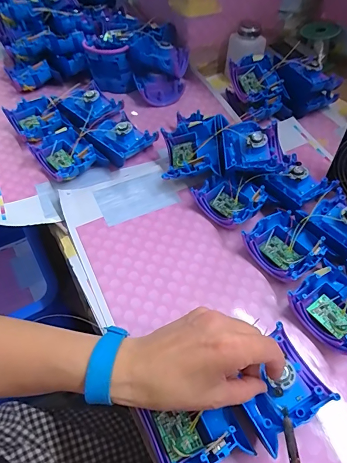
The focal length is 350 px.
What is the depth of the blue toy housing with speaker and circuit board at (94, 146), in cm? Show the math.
Edges: (38, 162), (156, 131)
True size ≈ 18.5 cm
Apparent size = √((156 - 38)² + (162 - 131)²) = 122 px
Distance from the camera = focal length · true size / apparent size = 350 · 18.5 / 122 = 53.1 cm
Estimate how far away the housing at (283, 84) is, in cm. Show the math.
Edges: (232, 84), (338, 96)
True size ≈ 18.1 cm
Apparent size = √((338 - 232)² + (96 - 84)²) = 107 px
Distance from the camera = focal length · true size / apparent size = 350 · 18.1 / 107 = 59.2 cm
